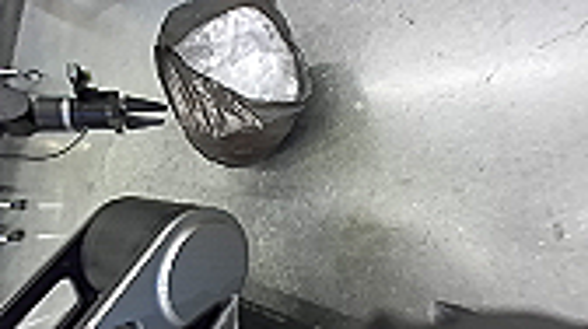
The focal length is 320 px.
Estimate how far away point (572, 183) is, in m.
0.42
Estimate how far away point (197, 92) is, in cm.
55.6
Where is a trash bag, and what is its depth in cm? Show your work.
Position in the image: (232, 68)
Endpoints: (174, 103), (295, 48)
Size in pixels = √((295 - 174)² + (103 - 48)²) = 133 px
Real size ≈ 23.8 cm
Distance = focal length · real size / size in pixels = 320 · 23.8 / 133 = 57.3 cm
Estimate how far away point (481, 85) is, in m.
0.51
